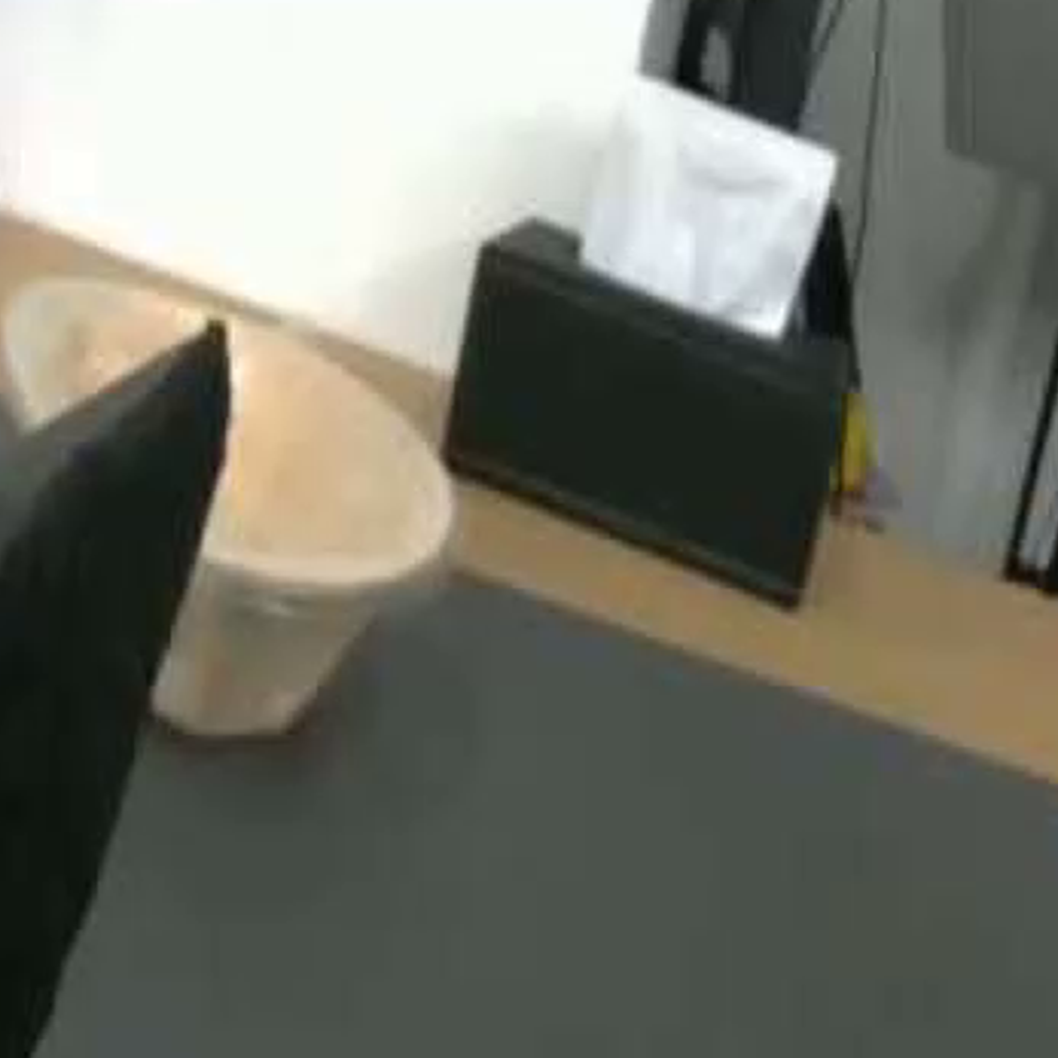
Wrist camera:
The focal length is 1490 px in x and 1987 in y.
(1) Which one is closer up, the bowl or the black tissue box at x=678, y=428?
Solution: The bowl is nearer.
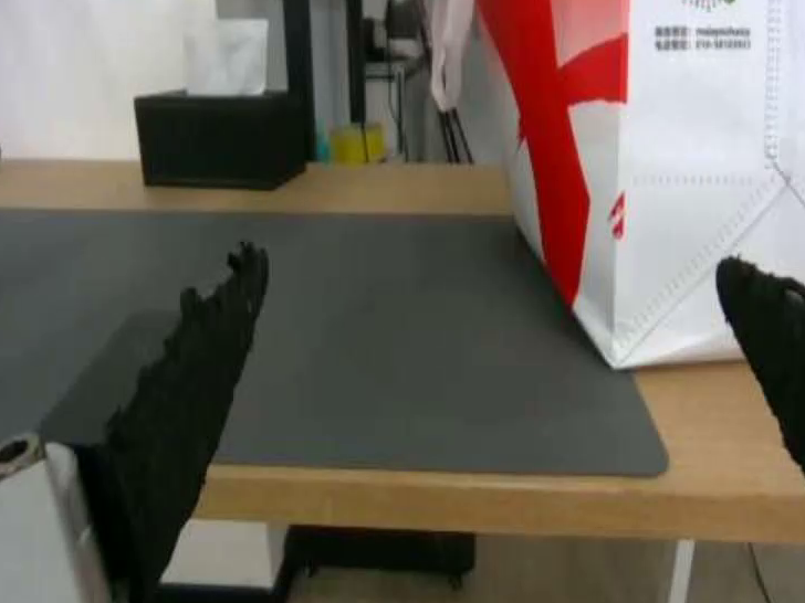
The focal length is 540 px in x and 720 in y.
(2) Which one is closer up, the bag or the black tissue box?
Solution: The bag is nearer.
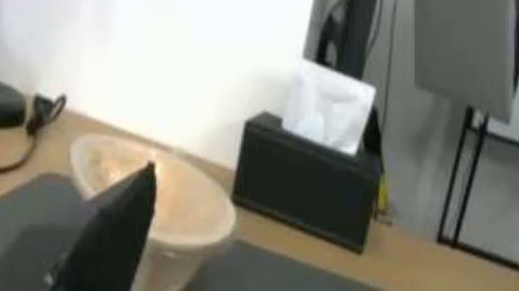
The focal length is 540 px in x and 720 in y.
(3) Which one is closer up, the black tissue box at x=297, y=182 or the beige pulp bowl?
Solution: The beige pulp bowl is nearer.
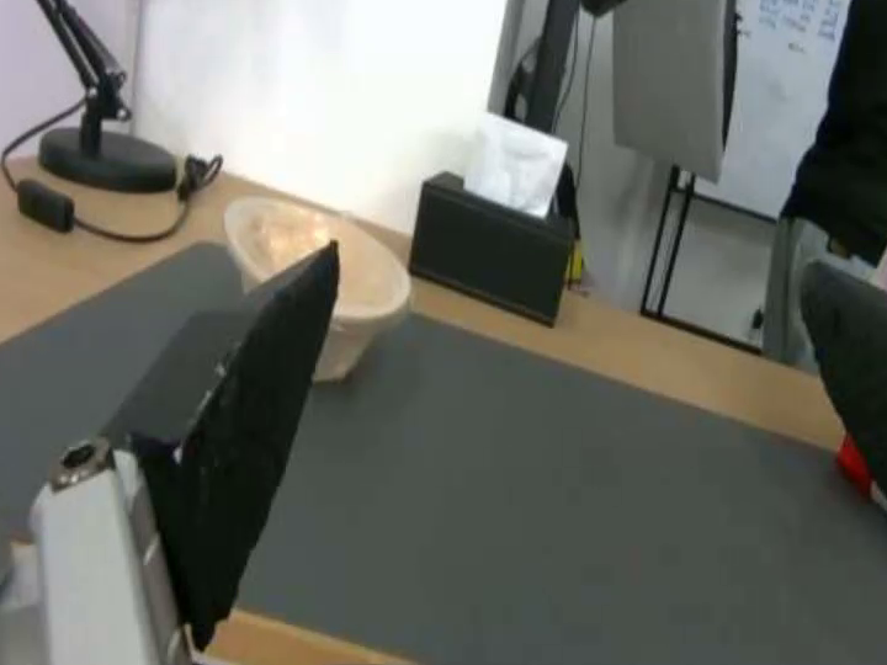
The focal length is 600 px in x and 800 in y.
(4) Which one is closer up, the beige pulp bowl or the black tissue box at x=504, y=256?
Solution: The beige pulp bowl is nearer.
